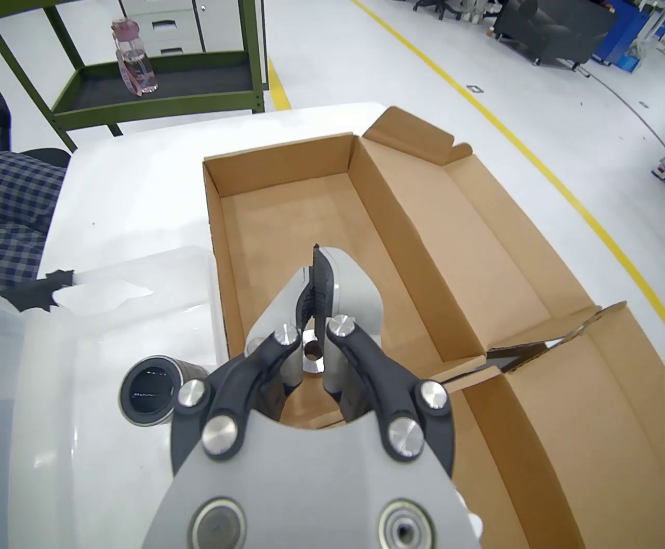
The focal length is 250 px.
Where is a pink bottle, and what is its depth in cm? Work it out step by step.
Position in the image: (137, 73)
Opposite edges: (118, 61), (145, 52)
Size in the image = √((145 − 118)² + (61 − 52)²) = 28 px
Physical size ≈ 8.9 cm
Depth = focal length × physical size / size in the image = 250 × 8.9 / 28 = 79.5 cm
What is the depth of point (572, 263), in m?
1.003
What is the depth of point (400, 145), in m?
0.370
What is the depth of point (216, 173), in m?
0.322
